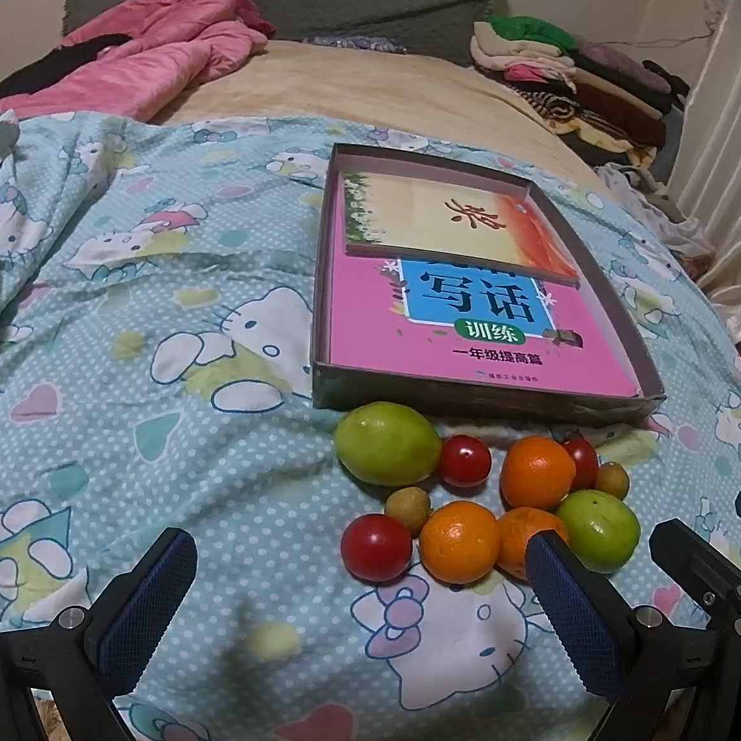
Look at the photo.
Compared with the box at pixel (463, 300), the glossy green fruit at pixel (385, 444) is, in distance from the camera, closer.
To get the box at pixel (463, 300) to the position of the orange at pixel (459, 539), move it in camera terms 3 cm to the left, 13 cm down and 10 cm back.
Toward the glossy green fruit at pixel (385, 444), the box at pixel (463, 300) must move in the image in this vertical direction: down.
